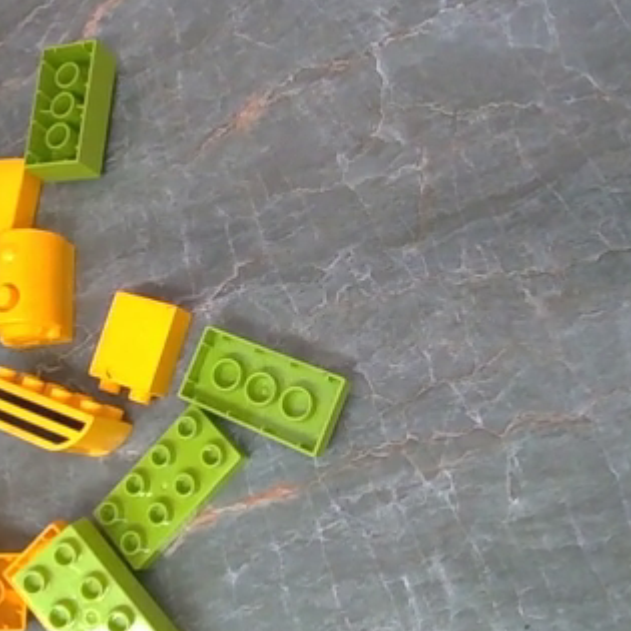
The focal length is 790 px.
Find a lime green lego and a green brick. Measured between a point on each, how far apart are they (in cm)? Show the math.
Lime green lego: at (77, 587), depth ≈ 29.5 cm
Green brick: at (153, 503), depth ≈ 31.0 cm
Difference in the image plane ≈ 3.9 cm
Depth difference = 31.0 - 29.5 = 1.5 cm
Straight-line distance = √(difference in the image plane² + depth difference²) = √(3.9² + 1.5²) = 4.2 cm
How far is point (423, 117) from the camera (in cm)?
32.3
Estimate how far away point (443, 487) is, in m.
0.28
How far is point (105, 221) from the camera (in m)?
0.37
